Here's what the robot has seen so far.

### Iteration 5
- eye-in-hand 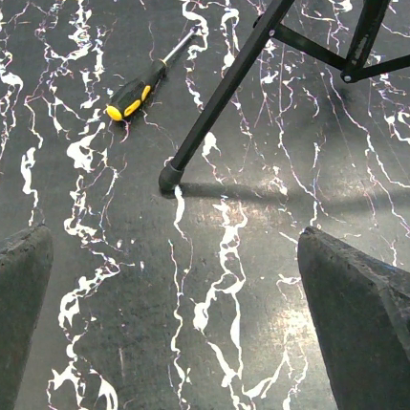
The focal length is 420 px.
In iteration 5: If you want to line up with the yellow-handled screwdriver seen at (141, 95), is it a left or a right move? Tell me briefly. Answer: Left.

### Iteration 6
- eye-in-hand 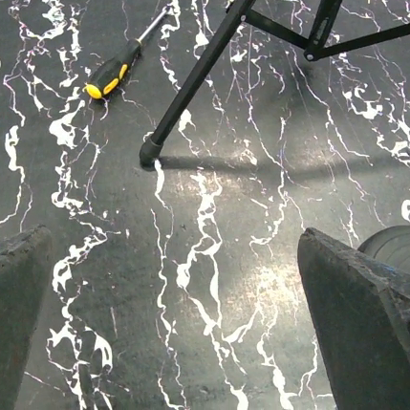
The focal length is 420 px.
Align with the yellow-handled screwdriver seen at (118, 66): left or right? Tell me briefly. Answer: From what I can see, left.

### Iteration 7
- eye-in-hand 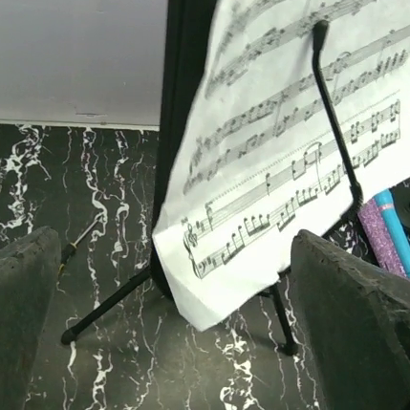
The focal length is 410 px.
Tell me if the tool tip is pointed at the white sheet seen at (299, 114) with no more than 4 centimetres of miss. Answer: No
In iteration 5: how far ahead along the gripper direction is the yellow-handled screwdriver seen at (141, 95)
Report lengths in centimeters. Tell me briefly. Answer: The yellow-handled screwdriver seen at (141, 95) is 25.3 centimetres ahead.
